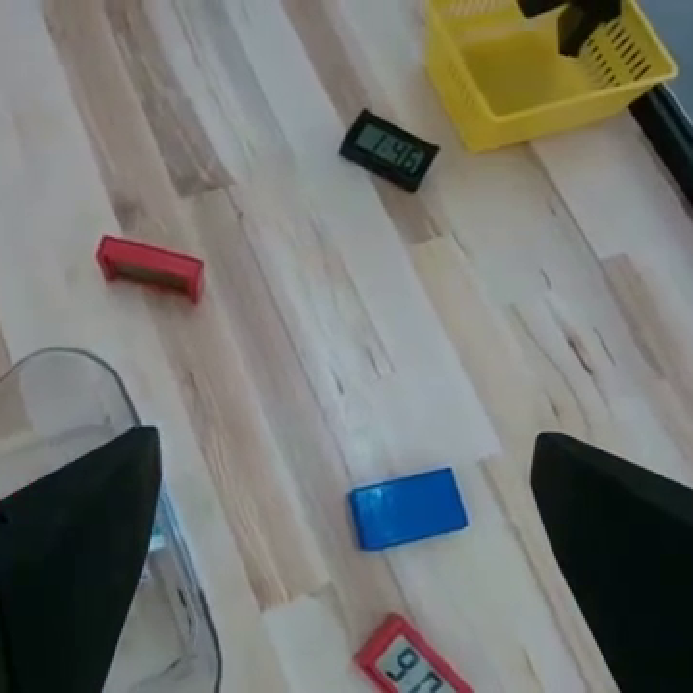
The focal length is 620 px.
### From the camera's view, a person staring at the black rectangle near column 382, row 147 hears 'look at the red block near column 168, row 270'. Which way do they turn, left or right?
left

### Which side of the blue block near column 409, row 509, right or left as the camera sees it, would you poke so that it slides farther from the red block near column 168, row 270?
left

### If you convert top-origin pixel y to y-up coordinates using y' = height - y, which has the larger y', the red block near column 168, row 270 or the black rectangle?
the black rectangle

